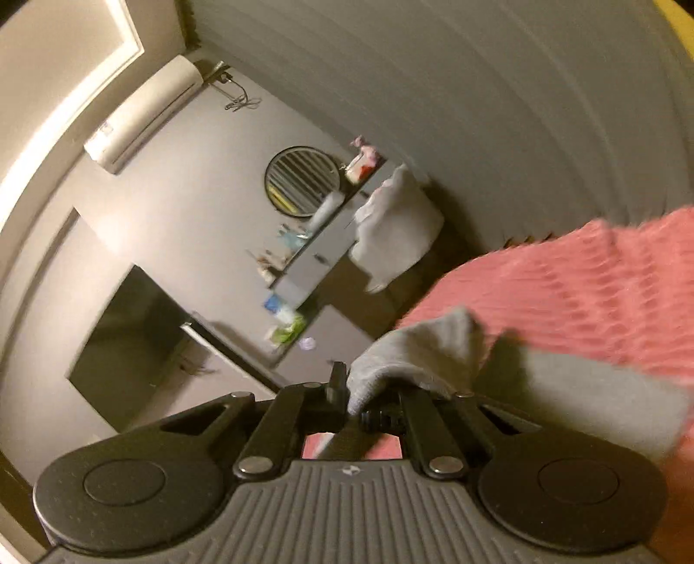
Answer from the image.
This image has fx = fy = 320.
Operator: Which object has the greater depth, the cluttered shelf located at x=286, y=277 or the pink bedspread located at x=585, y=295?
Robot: cluttered shelf
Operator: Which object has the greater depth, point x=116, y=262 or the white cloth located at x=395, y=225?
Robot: point x=116, y=262
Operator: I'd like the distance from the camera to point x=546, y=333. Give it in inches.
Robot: 11
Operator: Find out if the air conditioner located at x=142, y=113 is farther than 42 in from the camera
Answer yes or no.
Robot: yes
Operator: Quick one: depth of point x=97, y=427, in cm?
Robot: 160
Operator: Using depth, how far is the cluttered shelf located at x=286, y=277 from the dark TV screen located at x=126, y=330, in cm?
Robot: 113
